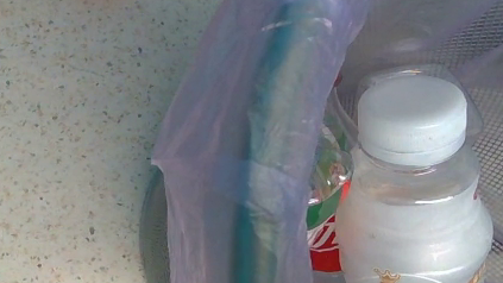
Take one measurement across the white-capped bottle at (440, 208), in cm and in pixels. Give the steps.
True size ≈ 6.4 cm
Edge pixels: (349, 193), (490, 217)
Size in pixels = √((490 − 349)² + (217 − 193)²) = 143 px
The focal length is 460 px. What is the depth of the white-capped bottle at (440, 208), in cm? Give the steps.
Distance = focal length × true size / size in pixels = 460 × 6.4 / 143 = 20.6 cm
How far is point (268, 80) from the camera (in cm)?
8.3
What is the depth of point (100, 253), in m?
0.328
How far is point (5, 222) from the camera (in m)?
0.311
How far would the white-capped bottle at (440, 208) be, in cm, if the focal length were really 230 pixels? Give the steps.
Distance = focal length × true size / size in pixels = 230 × 6.4 / 143 = 10.3 cm
